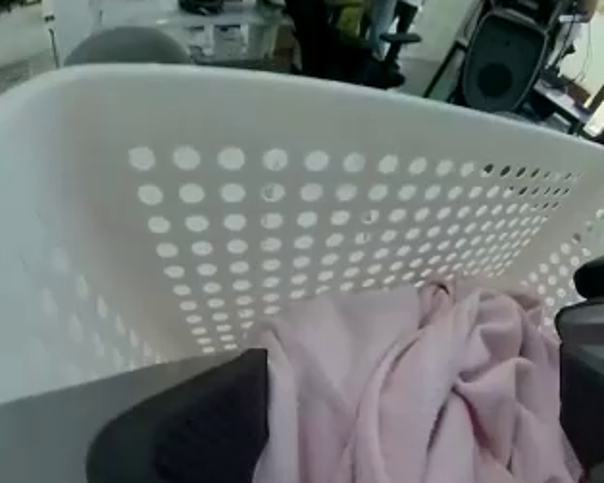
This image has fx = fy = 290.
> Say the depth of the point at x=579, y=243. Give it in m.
0.18
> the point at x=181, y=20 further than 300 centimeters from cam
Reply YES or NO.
NO
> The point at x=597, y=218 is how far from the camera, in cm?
16
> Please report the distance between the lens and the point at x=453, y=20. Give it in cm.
353
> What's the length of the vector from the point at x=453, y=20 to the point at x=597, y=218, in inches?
211
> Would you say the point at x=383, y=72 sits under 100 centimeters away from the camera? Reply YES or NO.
NO
